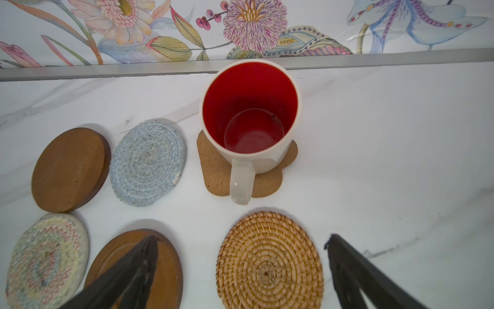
Input: Determine the vertical component, in the gripper camera image, of the red-lined white mug at (249, 110)'s offset from the gripper's pointing line. Use a full sentence.
Output: To bring the jaws onto the red-lined white mug at (249, 110) vertically in the wrist view, the gripper should travel 3.1 cm up.
Input: Which is closer to the gripper's jaws: the tan coaster at (268, 264), or the grey coaster at (148, 160)? Use a full sentence.
Output: Between the tan coaster at (268, 264) and the grey coaster at (148, 160), the end effector is closest to the tan coaster.
Input: What advance is still needed to bring the fingertips level with the red-lined white mug at (249, 110)? Use a full sentence.
Output: Moving straight along its axis, the tool tip reaches the level of the red-lined white mug at (249, 110) after 15.1 cm.
